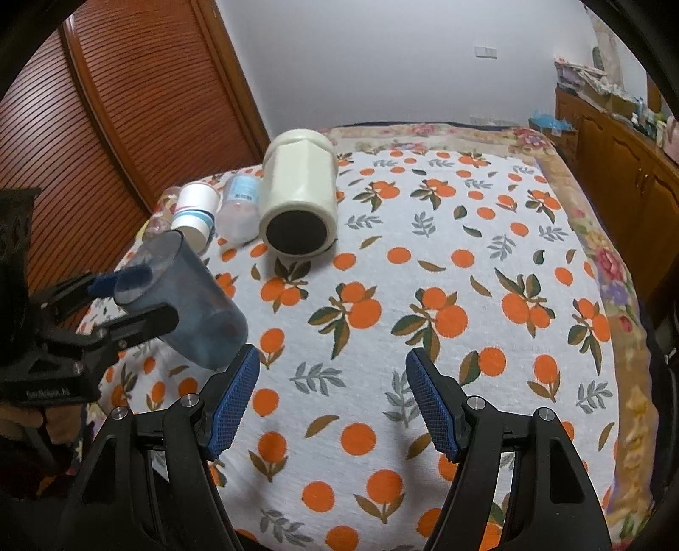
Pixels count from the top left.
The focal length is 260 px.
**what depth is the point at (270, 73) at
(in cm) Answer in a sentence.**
The range from the camera to the point at (270, 73) is 168 cm.

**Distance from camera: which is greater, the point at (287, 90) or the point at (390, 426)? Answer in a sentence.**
Of the point at (287, 90) and the point at (390, 426), the more distant from the viewpoint is the point at (287, 90).

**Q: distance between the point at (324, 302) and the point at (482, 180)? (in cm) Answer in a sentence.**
The segment joining the point at (324, 302) and the point at (482, 180) has a length of 25 cm.

